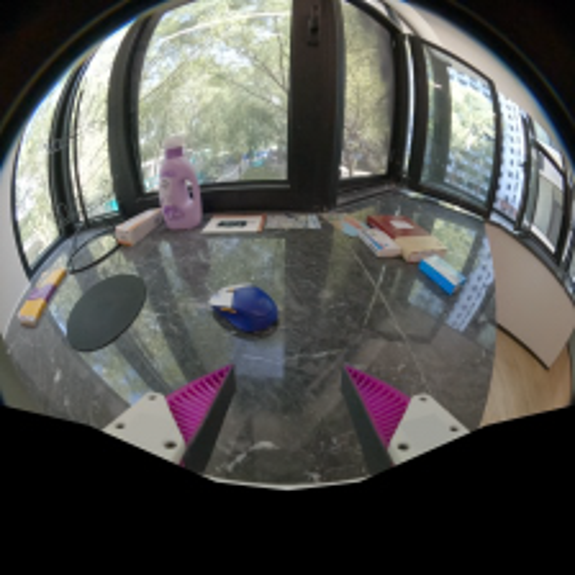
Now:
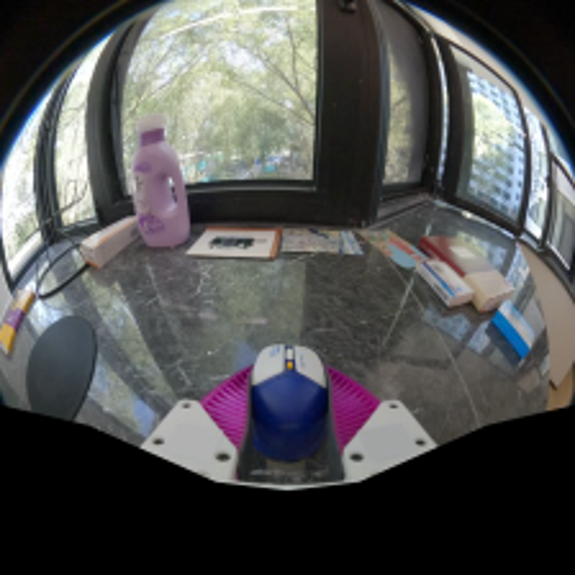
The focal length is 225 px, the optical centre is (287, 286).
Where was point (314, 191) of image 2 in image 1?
[289, 187]
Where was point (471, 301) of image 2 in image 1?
[400, 255]
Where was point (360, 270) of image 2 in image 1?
[316, 237]
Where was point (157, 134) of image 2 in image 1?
[179, 151]
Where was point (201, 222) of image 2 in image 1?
[210, 211]
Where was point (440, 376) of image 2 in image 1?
[361, 290]
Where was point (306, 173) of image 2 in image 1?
[283, 174]
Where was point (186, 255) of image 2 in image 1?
[199, 234]
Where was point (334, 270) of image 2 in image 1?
[299, 237]
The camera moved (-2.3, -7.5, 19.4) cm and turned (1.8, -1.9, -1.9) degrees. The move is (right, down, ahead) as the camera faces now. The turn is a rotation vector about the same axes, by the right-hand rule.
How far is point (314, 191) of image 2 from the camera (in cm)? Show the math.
Match in image 1: (289, 187)
Lens distortion: too large to triangulate
Estimated depth ≈ 42.7 cm
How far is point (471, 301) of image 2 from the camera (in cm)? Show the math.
Match in image 1: (400, 255)
Lens distortion: too large to triangulate
Estimated depth ≈ 28.4 cm
